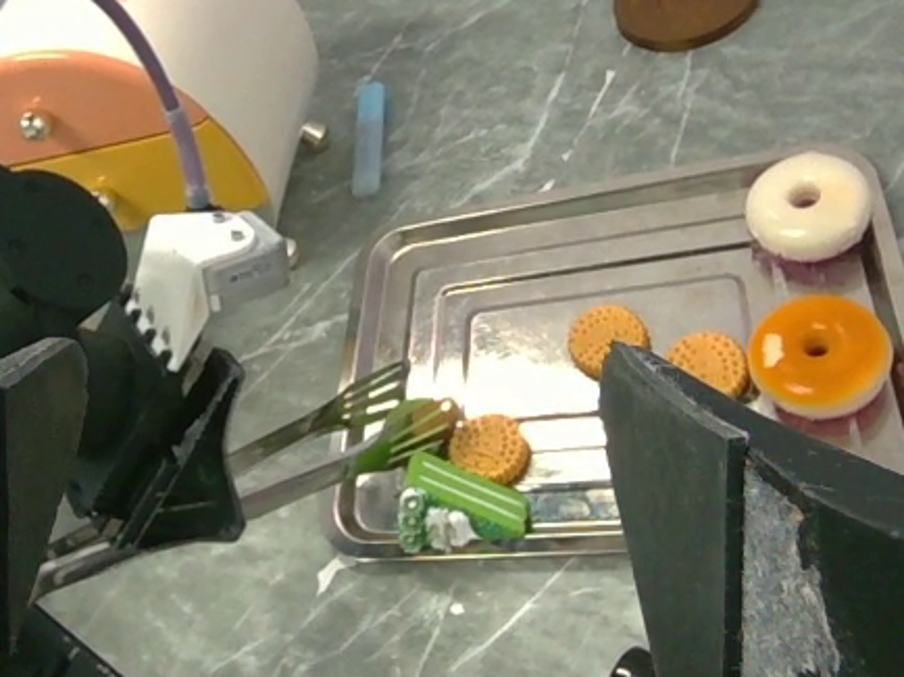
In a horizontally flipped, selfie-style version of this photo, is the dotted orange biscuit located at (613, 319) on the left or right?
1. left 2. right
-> 1
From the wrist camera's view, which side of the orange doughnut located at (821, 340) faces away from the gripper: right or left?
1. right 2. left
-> 1
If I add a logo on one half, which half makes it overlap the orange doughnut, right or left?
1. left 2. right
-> 2
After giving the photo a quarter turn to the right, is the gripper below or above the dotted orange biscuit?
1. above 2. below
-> 1
